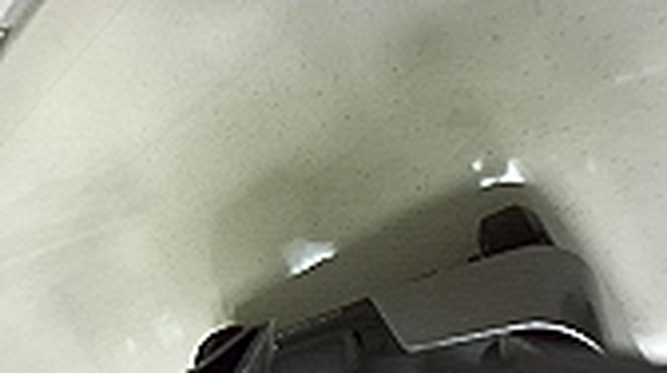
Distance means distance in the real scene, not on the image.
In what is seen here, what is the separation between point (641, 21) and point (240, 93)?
0.586m

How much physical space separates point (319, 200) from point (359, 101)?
18.7 cm

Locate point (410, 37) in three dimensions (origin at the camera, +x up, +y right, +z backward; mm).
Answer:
(220, 116, -531)

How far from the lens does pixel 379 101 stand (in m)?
0.569

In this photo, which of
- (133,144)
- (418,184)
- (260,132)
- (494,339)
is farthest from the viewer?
(133,144)

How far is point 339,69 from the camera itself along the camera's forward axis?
0.582m

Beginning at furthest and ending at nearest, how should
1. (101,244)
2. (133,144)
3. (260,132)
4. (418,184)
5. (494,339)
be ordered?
(101,244) → (133,144) → (260,132) → (418,184) → (494,339)

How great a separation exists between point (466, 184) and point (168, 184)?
0.596 meters

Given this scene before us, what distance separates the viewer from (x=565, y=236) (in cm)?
49.8

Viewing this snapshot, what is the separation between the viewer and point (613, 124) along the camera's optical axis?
45.8 centimetres

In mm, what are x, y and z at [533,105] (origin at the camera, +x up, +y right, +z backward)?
(110, 273, -487)

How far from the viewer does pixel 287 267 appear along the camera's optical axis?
2.287 ft

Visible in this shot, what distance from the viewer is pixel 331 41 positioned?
57.7cm

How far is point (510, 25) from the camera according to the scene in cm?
48.0

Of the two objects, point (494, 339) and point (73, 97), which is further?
point (73, 97)

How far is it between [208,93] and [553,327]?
2.114 feet

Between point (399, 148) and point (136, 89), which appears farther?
point (136, 89)

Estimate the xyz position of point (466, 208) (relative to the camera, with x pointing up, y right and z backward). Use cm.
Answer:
(-3.4, 20.4, -54.7)

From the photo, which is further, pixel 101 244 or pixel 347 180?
pixel 101 244

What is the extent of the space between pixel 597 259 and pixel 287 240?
48.7 centimetres

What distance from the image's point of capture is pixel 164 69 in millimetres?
710

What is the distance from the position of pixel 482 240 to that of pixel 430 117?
0.196 meters

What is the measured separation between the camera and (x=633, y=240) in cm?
47.0
